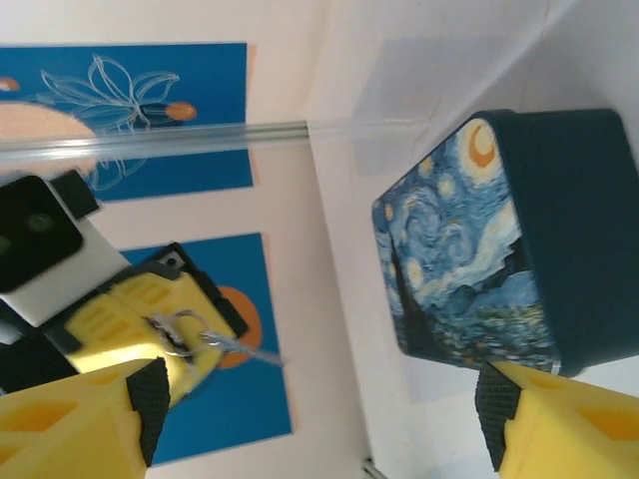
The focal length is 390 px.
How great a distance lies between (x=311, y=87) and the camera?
0.798m

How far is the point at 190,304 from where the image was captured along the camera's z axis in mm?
146

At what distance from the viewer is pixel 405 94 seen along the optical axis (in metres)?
0.409

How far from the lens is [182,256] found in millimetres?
223

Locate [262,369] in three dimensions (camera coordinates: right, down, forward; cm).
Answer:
(-10.8, 26.3, 77.8)

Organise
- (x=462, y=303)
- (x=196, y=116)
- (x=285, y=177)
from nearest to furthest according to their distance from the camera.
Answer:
(x=462, y=303) → (x=196, y=116) → (x=285, y=177)

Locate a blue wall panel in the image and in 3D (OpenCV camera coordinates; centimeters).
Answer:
(230, 390), at (-16.8, 29.7, 75.8)

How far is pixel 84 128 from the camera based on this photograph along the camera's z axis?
0.793m

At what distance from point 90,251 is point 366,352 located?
1.756 feet

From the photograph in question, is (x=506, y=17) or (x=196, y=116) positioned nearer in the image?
(x=506, y=17)

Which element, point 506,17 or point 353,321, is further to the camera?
point 353,321

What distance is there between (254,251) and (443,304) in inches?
25.21

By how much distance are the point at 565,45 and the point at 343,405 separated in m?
0.723

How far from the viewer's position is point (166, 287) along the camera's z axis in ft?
0.512

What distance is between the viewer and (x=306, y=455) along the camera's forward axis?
0.748 metres

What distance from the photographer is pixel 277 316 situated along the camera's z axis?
81.3 cm

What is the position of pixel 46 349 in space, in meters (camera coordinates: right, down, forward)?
(-0.119, 0.049, 0.170)

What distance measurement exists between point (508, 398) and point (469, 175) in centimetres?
14.2
